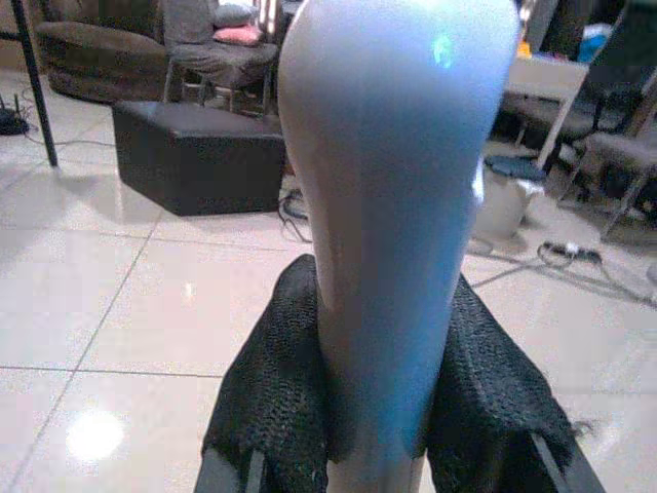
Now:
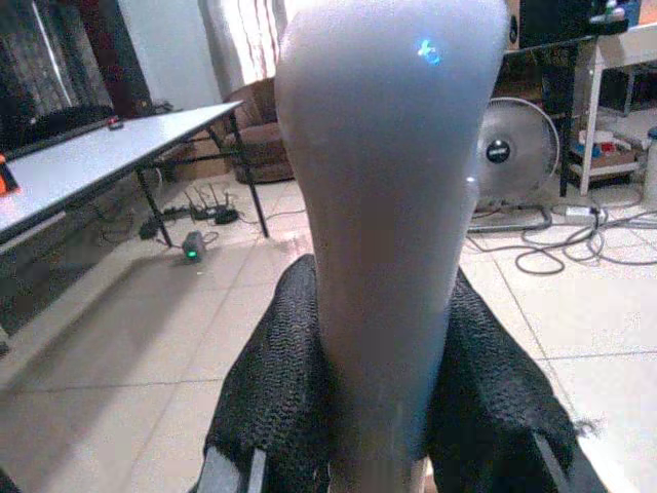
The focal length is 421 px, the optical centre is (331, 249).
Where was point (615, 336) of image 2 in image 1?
hidden
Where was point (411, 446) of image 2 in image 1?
on the gripper
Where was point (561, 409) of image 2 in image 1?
on the gripper
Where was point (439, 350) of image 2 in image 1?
on the gripper
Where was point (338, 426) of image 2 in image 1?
on the gripper
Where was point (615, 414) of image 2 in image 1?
hidden
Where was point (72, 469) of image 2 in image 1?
out of view
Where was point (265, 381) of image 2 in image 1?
on the gripper
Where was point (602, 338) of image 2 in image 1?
hidden
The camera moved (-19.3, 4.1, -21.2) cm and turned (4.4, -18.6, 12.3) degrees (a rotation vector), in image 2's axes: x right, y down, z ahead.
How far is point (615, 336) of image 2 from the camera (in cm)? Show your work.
In image 1: hidden, so can't triangulate
Depth by eye: about 104.0 cm
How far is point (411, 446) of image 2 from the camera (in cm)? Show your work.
In image 1: it moves with the camera, so can't triangulate
Depth by eye: about 6.9 cm
